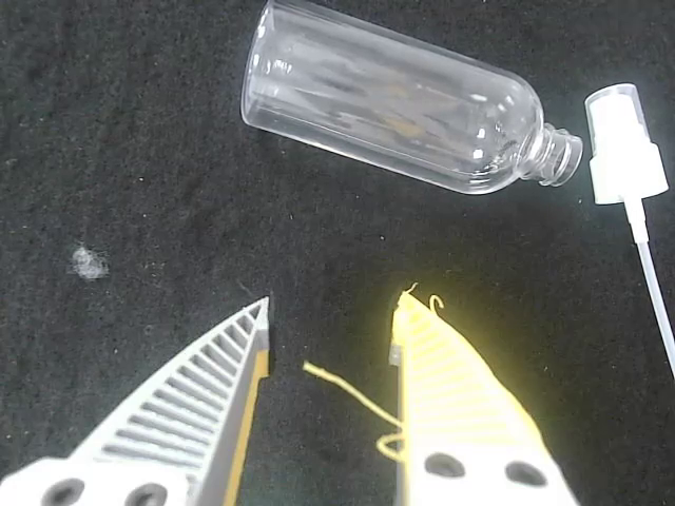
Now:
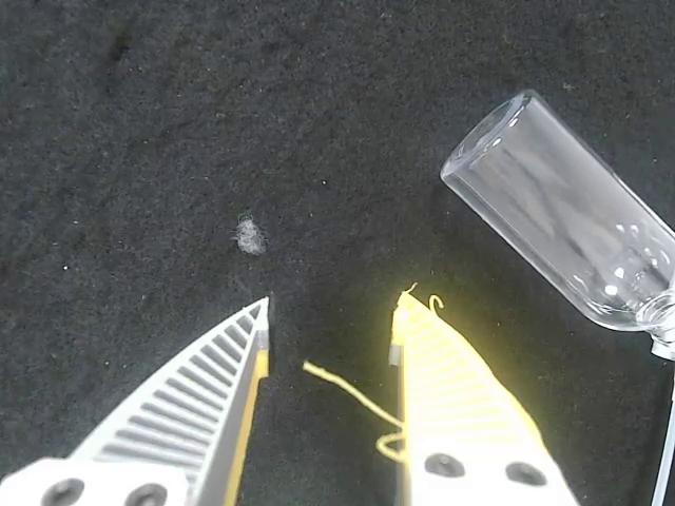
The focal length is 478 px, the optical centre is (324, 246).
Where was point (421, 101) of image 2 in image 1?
[209, 61]
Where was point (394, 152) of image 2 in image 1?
[203, 121]
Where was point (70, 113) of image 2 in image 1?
out of view
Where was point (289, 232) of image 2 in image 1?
[130, 242]
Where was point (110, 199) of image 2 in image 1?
out of view
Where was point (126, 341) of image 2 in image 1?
[18, 407]
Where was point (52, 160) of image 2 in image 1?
out of view
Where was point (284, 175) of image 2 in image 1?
[102, 191]
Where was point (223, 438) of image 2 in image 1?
on the gripper
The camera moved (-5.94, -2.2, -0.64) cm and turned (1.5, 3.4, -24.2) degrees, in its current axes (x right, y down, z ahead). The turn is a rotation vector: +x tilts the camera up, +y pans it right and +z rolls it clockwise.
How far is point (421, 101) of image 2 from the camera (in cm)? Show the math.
In image 1: (209, 61)
Lens distortion: small
Corrected for the turn = (209, 61) rotated by (-1.5, -3.4, 24.2) degrees = (265, 36)
Shift in x = 265 − 421 = -156 px
Pixels from centre = 265 − 324 = -59 px
Depth = (focal length × move right − pixels from centre × move ahead) / shift = (478 × (-5.94) − (-59) × (-0.64)) / (-156) = (-2839.32 − 37.76) / (-156) = -2877.08 / (-156) = 18.4 cm
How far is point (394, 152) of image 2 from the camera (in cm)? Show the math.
In image 1: (203, 121)
Lens distortion: small
Corrected for the turn = (203, 121) rotated by (-1.5, -3.4, 24.2) degrees = (234, 88)
Shift in x = 234 − 394 = -160 px
Pixels from centre = 234 − 324 = -90 px
Depth = (focal length × move right − pixels from centre × move ahead) / shift = (478 × (-5.94) − (-90) × (-0.64)) / (-160) = (-2839.32 − 57.6) / (-160) = -2896.92 / (-160) = 18.1 cm
